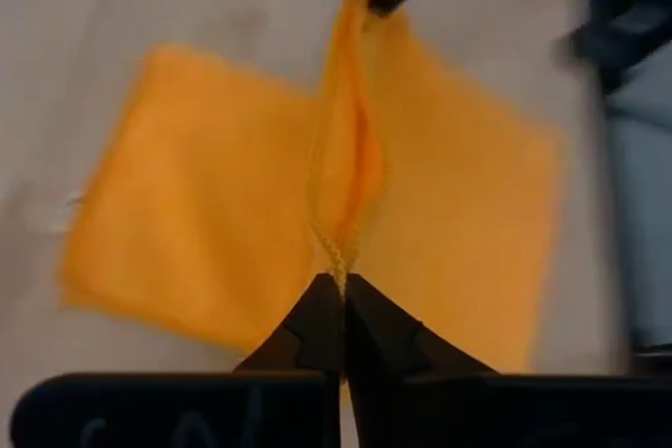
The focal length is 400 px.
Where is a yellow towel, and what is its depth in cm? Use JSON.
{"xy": [268, 184], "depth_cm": 20.0}
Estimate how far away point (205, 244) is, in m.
0.183
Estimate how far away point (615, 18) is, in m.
0.315
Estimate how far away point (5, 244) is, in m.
0.166
